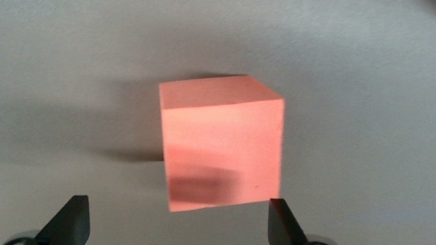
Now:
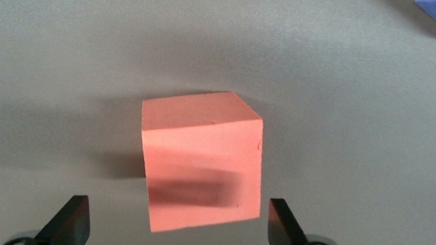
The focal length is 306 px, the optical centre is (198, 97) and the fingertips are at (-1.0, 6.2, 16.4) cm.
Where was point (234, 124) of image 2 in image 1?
[255, 104]
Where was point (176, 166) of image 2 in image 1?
[196, 145]
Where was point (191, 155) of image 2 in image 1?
[211, 135]
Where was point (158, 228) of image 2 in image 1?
[177, 209]
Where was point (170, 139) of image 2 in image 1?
[190, 117]
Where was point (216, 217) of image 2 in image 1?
[235, 198]
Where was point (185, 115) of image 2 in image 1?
[204, 96]
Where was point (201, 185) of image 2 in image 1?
[221, 166]
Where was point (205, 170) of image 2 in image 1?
[224, 150]
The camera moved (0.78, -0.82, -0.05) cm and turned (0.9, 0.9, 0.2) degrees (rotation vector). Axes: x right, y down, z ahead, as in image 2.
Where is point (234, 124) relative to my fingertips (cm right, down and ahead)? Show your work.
Match in image 1: (255, 104)
Lens distortion: small
Without the rotation = (255, 104) rotated by (-0.9, -0.9, -0.2) degrees = (250, 109)
Disparity in x = 250 - 234 = 16 px
Pixels from centre = 250 - 198 = 52 px
Depth = (focal length * move right - pixels from centre * move ahead) / disparity = (306 * 0.78 - 52 * (-0.05)) / 16 = (238.68 - (-2.6)) / 16 = 241.28 / 16 = 15.1 cm
Right of the camera = (x - centre x) * depth / focal length = (234 - 198) * 15.1 / 306 = 1.8 cm
Down from the camera = (y - centre y) * depth / focal length = (124 - 97) * 15.1 / 306 = 1.3 cm
From the fingertips = (right, down, depth) - fingertips = (1.8, 1.3, 15.1) - (-1.0, 6.2, 16.4) = (2.8, -4.9, -1.3) cm
If I closed now, would that point be between the fingertips? no
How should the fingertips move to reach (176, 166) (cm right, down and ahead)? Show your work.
Match in image 1: (196, 145)
Lens distortion: small
Without the rotation = (196, 145) rotated by (-0.9, -0.9, -0.2) degrees = (191, 150)
Disparity in y = 150 - 166 = -16 px
Pixels from centre = 150 - 97 = 53 px
Depth = (focal length * move down - pixels from centre * move ahead) / disparity = (306 * (-0.82) - 53 * (-0.05)) / (-16) = (-250.92 - (-2.65)) / (-16) = -248.27 / (-16) = 15.5 cm
Right of the camera = (x - centre x) * depth / focal length = (176 - 198) * 15.5 / 306 = -1.1 cm
Down from the camera = (y - centre y) * depth / focal length = (166 - 97) * 15.5 / 306 = 3.5 cm
From the fingertips = (right, down, depth) - fingertips = (-1.1, 3.5, 15.5) - (-1.0, 6.2, 16.4) = (-0.1, -2.7, -0.9) cm
If I closed now, would that point be between the fingertips? no
